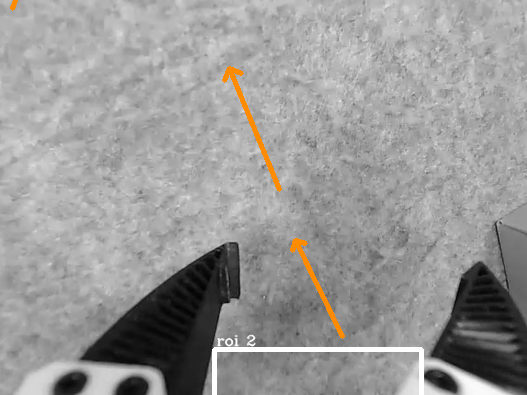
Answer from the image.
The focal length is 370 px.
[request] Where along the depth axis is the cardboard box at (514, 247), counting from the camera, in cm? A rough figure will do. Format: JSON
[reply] {"value_cm": 20}
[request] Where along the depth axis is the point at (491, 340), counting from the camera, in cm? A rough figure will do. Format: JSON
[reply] {"value_cm": 9}
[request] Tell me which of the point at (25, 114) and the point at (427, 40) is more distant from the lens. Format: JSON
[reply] {"value": "point at (427, 40)"}
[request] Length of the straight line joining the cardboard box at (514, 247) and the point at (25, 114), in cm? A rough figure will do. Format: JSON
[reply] {"value_cm": 24}
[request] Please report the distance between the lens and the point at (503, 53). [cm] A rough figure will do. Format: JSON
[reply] {"value_cm": 18}
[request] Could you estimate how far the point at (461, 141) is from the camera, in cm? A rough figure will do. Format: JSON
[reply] {"value_cm": 19}
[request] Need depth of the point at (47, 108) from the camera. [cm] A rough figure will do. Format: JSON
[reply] {"value_cm": 13}
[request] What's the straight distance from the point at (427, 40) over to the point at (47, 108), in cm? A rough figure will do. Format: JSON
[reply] {"value_cm": 16}
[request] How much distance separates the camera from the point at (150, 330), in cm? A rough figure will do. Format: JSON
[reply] {"value_cm": 9}
